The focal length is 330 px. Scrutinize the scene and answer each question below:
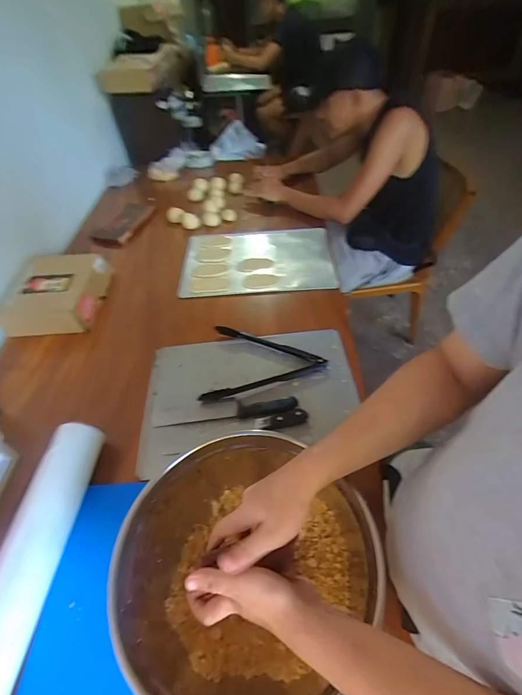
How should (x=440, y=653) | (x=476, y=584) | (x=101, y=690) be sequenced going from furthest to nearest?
(x=101, y=690)
(x=440, y=653)
(x=476, y=584)

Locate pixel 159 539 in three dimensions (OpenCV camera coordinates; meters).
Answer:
(-0.153, 0.289, 0.487)

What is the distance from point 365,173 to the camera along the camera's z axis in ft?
3.877

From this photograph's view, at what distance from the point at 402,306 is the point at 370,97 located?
1071 millimetres

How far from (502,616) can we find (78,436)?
62.9 centimetres

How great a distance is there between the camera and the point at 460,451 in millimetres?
307

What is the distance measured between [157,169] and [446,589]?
1.779m

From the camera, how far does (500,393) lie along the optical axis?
0.872 feet

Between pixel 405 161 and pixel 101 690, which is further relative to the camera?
pixel 405 161

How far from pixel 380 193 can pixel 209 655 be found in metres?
1.342

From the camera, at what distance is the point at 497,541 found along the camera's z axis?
238 mm

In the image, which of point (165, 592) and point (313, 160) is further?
point (313, 160)

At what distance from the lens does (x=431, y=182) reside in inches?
52.14

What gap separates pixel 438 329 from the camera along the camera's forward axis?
74.89 inches

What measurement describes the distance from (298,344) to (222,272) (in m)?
0.402

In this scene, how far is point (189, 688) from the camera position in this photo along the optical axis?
375 mm

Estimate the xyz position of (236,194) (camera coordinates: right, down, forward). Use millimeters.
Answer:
(-104, -657, 1478)

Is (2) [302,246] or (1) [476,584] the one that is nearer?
(1) [476,584]

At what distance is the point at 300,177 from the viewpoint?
1.573 m

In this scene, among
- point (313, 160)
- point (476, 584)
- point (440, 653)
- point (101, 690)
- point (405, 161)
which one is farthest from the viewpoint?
point (313, 160)

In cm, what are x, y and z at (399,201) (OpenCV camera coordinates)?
(52.1, -54.6, 128.0)

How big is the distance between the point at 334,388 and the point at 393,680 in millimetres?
496

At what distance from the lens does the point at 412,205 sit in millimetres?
1313
